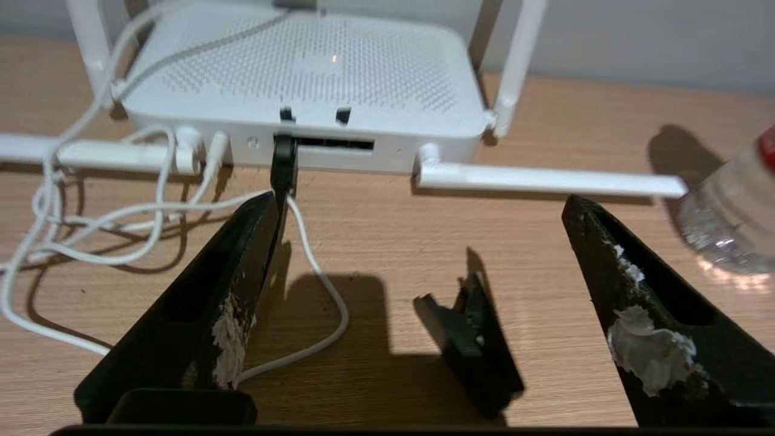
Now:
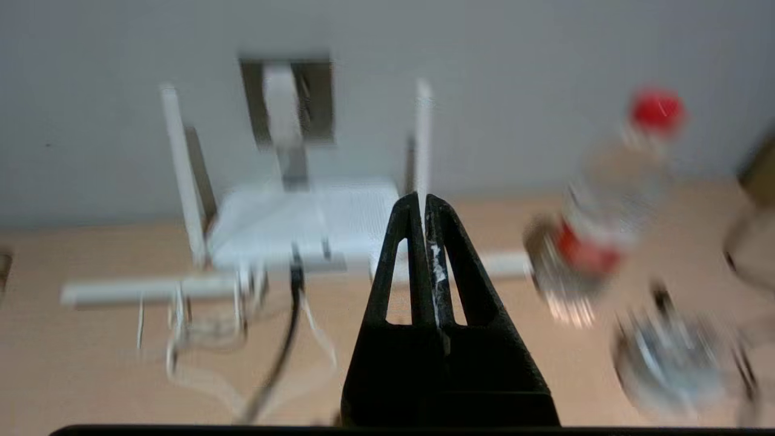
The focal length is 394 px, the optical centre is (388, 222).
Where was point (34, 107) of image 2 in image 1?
out of view
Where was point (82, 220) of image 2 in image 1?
out of view
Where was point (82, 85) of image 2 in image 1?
out of view
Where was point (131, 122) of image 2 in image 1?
out of view
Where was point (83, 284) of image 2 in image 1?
out of view
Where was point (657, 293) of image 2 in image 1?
out of view
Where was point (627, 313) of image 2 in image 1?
out of view
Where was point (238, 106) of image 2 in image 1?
out of view
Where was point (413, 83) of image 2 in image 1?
out of view
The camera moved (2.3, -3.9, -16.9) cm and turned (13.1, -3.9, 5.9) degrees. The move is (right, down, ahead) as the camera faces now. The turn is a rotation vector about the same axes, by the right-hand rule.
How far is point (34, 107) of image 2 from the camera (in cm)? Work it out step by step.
In image 1: out of view, so can't triangulate
Depth: about 40.7 cm
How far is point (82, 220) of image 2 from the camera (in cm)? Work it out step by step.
In image 1: out of view, so can't triangulate
Depth: about 50.0 cm
